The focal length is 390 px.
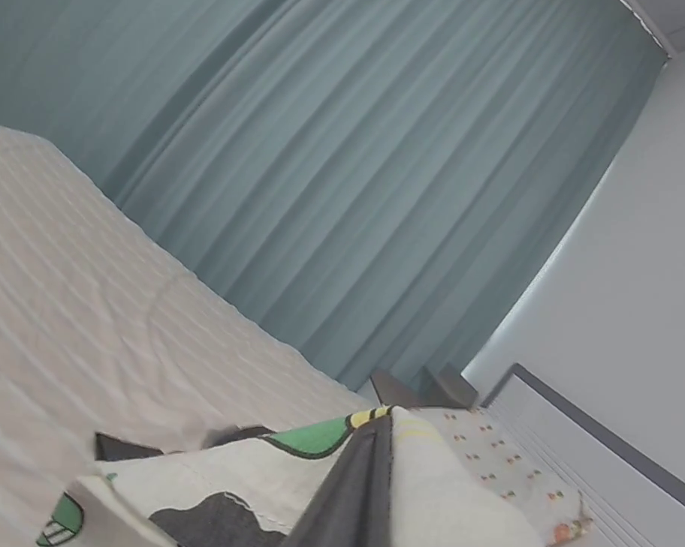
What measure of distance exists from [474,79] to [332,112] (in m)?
0.680

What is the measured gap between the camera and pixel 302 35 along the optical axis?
1470 millimetres

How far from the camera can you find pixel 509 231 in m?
1.714

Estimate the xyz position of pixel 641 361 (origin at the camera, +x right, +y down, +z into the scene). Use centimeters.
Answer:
(88.8, 29.5, 96.5)

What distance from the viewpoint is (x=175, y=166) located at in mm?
1523

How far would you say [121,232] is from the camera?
116.4 centimetres

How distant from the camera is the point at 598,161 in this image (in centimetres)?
168.7

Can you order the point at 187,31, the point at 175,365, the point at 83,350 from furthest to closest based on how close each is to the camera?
1. the point at 187,31
2. the point at 175,365
3. the point at 83,350

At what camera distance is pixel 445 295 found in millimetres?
1743

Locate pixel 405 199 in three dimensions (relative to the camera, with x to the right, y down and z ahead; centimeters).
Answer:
(26.5, -31.5, 161.7)

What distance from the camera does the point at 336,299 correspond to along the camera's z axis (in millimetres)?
1657

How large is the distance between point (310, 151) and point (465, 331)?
1083 mm

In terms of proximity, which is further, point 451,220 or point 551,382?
point 451,220

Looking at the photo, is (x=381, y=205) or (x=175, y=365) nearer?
(x=175, y=365)

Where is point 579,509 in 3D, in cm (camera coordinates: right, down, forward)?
(56.8, 61.7, 79.8)

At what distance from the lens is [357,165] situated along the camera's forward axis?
158.9 cm

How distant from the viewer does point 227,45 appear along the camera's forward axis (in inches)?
57.31

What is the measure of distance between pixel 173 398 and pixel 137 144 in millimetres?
1233

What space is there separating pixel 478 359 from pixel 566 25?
1.783 m

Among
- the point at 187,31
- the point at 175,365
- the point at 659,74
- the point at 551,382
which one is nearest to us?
the point at 175,365

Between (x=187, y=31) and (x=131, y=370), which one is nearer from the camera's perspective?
(x=131, y=370)

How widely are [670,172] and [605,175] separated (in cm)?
44.5

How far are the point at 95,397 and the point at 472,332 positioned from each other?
159.0cm
